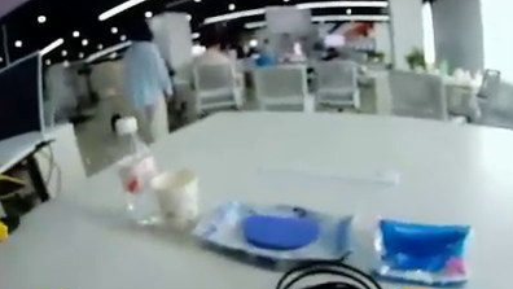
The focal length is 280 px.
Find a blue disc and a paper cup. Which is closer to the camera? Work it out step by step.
Blue disc: pixel (266, 231), depth ≈ 36.7 cm
Paper cup: pixel (176, 185), depth ≈ 41.6 cm
Comparison: 36.7 < 41.6
Closer: blue disc
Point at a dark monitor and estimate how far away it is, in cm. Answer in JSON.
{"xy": [9, 97], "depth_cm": 58.2}
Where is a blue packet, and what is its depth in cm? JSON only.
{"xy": [417, 253], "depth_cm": 27.0}
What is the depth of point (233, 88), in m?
2.878
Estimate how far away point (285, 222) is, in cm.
38.5
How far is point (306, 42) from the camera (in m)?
3.110
